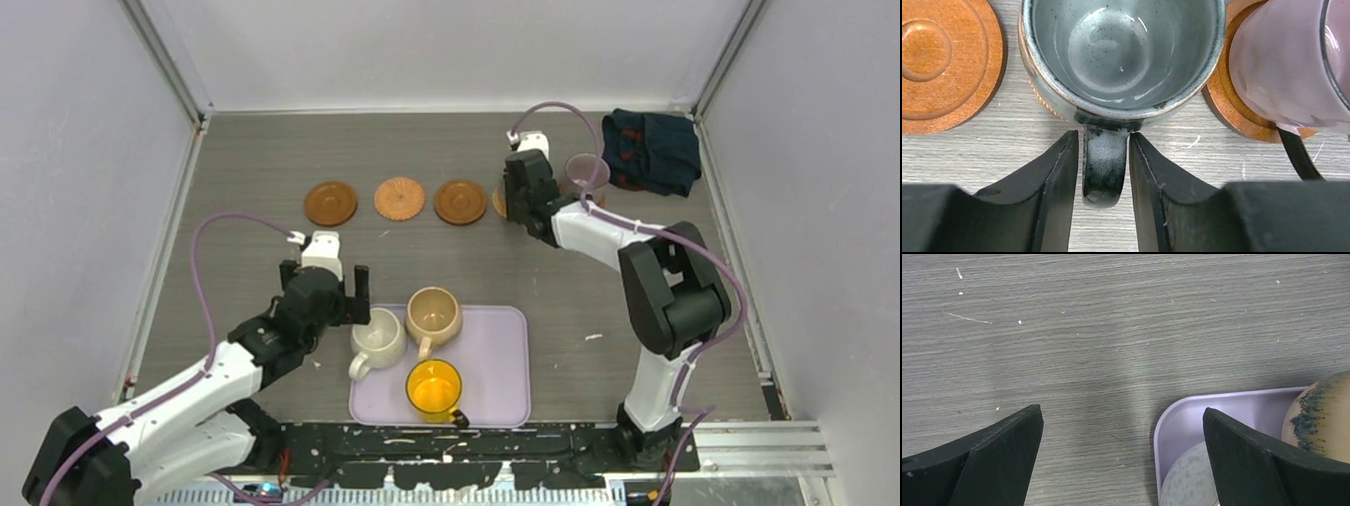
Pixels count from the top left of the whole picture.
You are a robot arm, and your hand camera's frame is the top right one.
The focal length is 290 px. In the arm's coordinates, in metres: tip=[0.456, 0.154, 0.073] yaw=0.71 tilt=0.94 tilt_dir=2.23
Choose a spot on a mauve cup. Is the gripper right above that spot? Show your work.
Mauve cup: at (1290, 61)
Spot straight below the gripper: (1102, 137)
Error right in the image ≈ 0.085 m
Error up in the image ≈ 0.035 m
Image right, in the arm's axes = (cos(yaw), sin(yaw)) = (cos(0.71), sin(0.71)) = (0.758, 0.652)
Image up, in the arm's axes = (-sin(yaw), cos(yaw)) = (-0.652, 0.758)
Move = error right × image right + error up × image up = 0.085 × (0.758, 0.652) + 0.035 × (-0.652, 0.758) = (0.042, 0.082) m
Target = tip + move = (0.456, 0.154) + (0.042, 0.082) = (0.498, 0.236) m
Length of the move = √(0.042² + 0.082²) = 0.092 m
Lined up (within 0.02 m)? 0.092 ≥ 0.02, so no
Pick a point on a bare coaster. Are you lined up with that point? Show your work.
Bare coaster: at (928, 47)
Spot straight below the gripper: (1102, 137)
Error right in the image ≈ -0.114 m
Error up in the image ≈ 0.058 m
Image right, in the arm's axes = (cos(yaw), sin(yaw)) = (cos(0.71), sin(0.71)) = (0.758, 0.652)
Image up, in the arm's axes = (-sin(yaw), cos(yaw)) = (-0.652, 0.758)
Move = error right × image right + error up × image up = -0.114 × (0.758, 0.652) + 0.058 × (-0.652, 0.758) = (-0.124, -0.030) m
Target = tip + move = (0.456, 0.154) + (-0.124, -0.030) = (0.332, 0.124) m
Length of the move = √((-0.124)² + (-0.030)²) = 0.128 m
Lined up (within 0.02 m)? 0.128 ≥ 0.02, so no
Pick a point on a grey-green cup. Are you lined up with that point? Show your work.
Grey-green cup: at (1123, 17)
Spot straight below the gripper: (1102, 137)
Error right in the image ≈ 0.011 m
Error up in the image ≈ 0.064 m
Image right, in the arm's axes = (cos(yaw), sin(yaw)) = (cos(0.71), sin(0.71)) = (0.758, 0.652)
Image up, in the arm's axes = (-sin(yaw), cos(yaw)) = (-0.652, 0.758)
Move = error right × image right + error up × image up = 0.011 × (0.758, 0.652) + 0.064 × (-0.652, 0.758) = (-0.033, 0.056) m
Target = tip + move = (0.456, 0.154) + (-0.033, 0.056) = (0.423, 0.210) m
Length of the move = √((-0.033)² + 0.056²) = 0.065 m
Lined up (within 0.02 m)? 0.065 ≥ 0.02, so no
